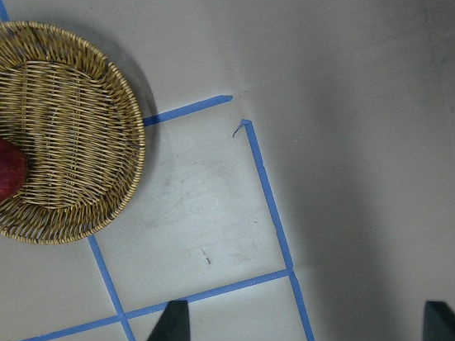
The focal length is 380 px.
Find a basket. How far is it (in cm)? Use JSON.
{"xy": [70, 113], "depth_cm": 45.3}
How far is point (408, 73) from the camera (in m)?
0.46
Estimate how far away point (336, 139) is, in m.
0.47
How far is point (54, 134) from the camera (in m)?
0.46
